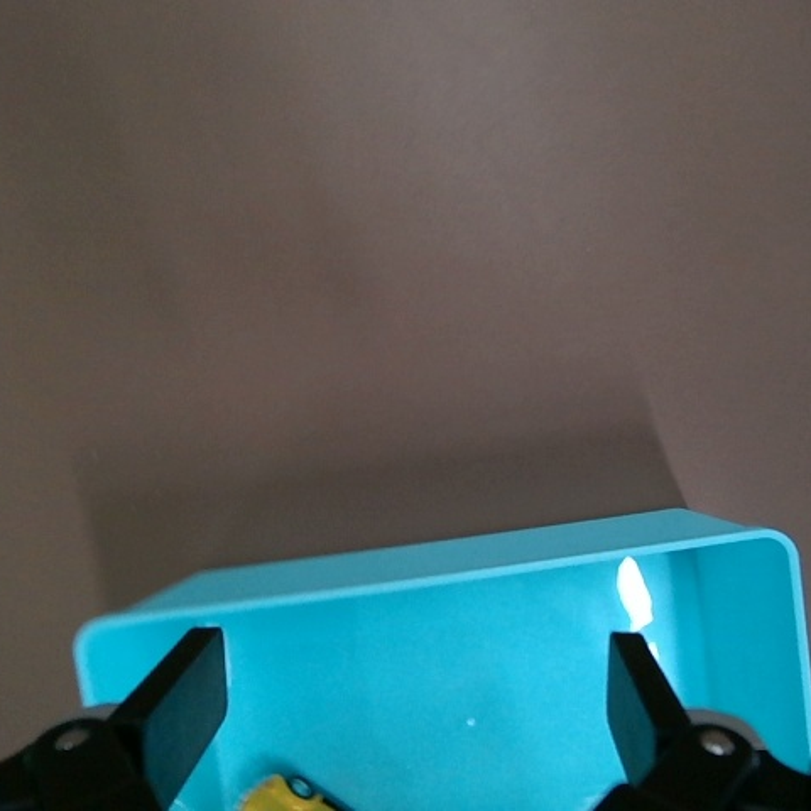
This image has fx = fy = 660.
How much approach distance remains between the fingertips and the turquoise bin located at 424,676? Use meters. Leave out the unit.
0.21
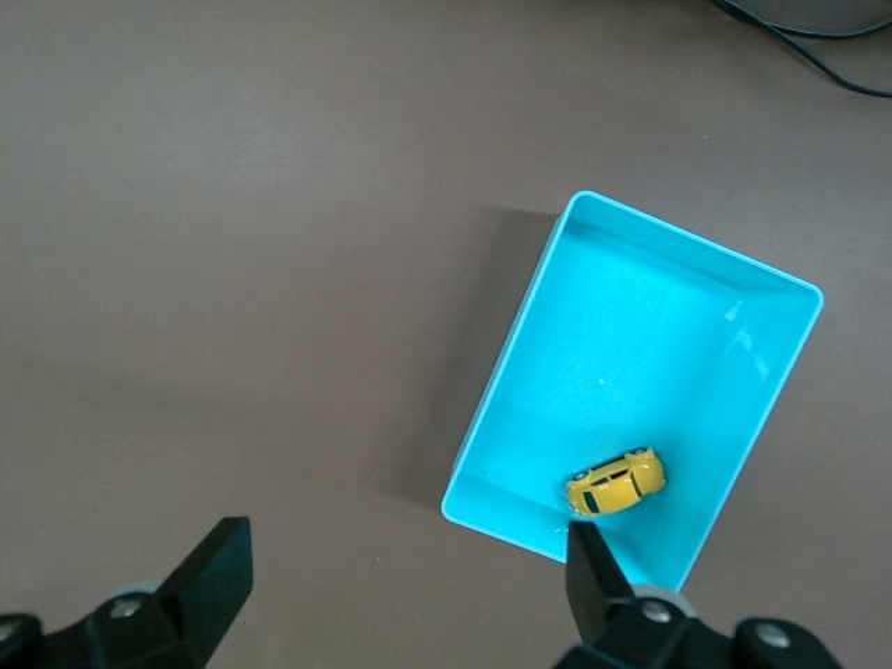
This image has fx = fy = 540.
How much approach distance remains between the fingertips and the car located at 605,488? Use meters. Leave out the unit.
0.37
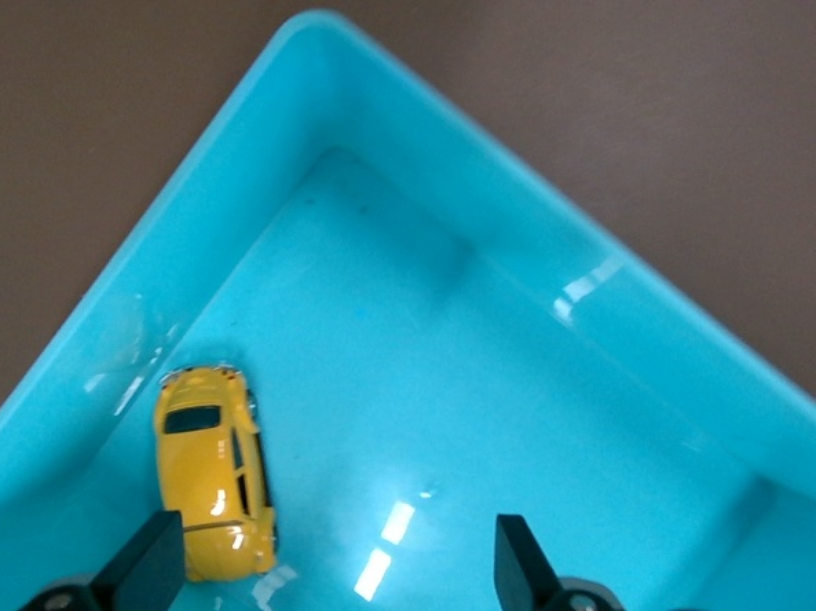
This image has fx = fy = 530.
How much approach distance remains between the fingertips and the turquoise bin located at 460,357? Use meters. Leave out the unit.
0.11
